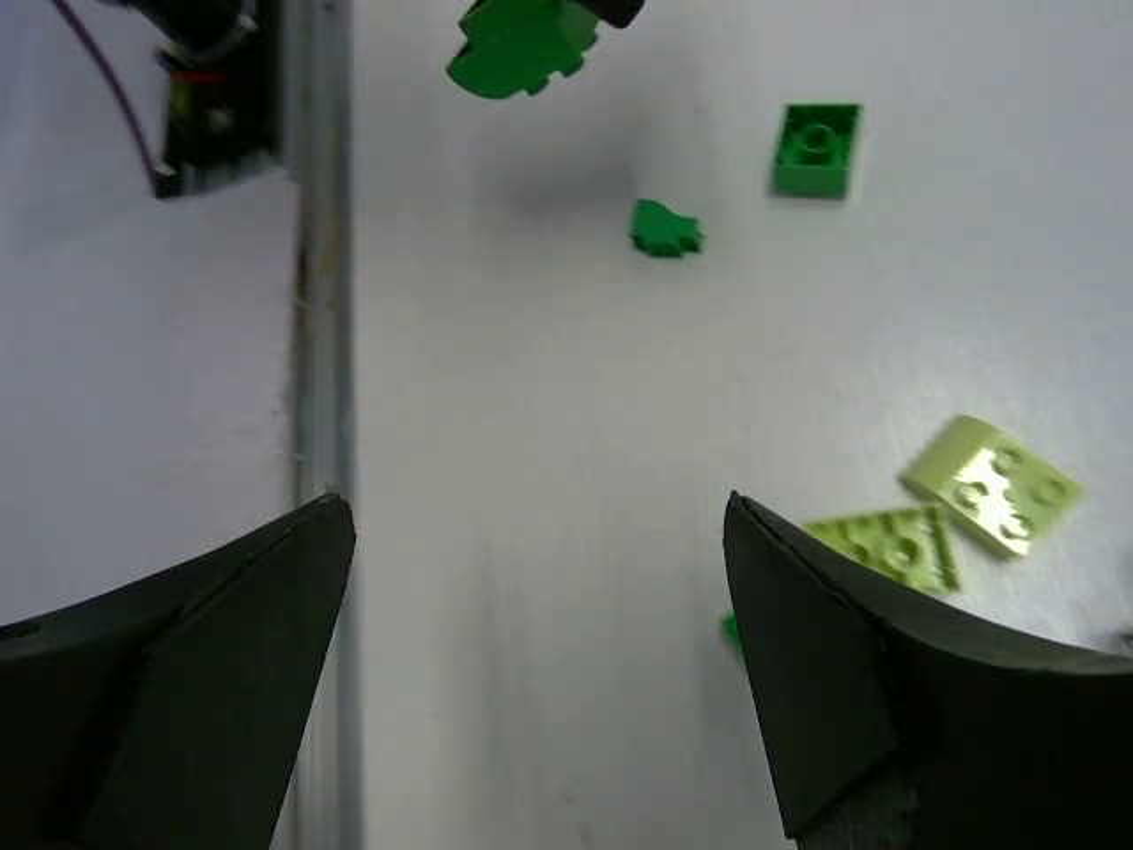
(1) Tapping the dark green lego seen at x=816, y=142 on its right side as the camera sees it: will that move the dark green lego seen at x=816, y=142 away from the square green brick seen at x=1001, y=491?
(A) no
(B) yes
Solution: (B)
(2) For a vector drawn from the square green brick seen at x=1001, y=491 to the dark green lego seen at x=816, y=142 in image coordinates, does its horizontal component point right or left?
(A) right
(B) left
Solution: (B)
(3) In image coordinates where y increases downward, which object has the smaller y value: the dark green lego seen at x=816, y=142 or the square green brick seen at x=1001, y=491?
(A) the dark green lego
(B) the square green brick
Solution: (A)
